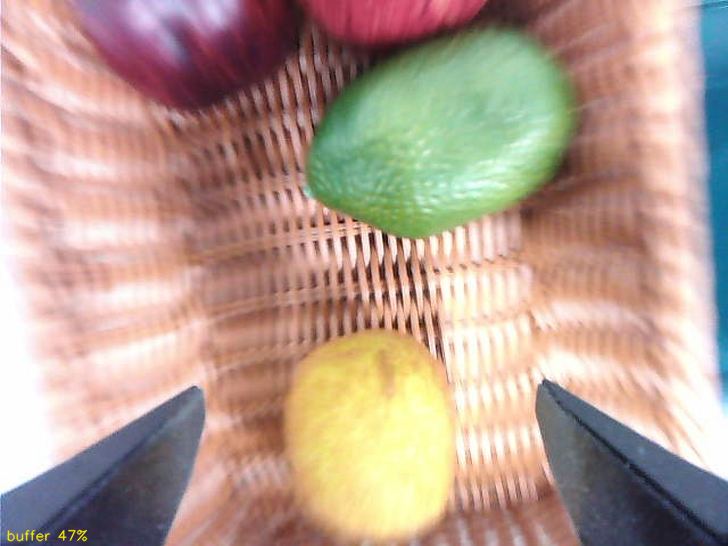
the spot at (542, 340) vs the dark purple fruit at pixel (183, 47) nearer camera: The dark purple fruit at pixel (183, 47)
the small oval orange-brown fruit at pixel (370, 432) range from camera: 16 cm
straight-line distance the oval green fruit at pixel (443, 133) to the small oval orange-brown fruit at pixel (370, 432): 9 cm
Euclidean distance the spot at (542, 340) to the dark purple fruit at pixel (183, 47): 16 cm
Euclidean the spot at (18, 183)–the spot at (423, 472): 15 cm
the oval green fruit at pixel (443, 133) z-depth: 14 cm
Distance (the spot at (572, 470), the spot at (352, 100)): 11 cm
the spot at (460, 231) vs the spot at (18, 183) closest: The spot at (18, 183)
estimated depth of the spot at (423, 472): 16 cm
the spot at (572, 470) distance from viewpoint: 10 cm
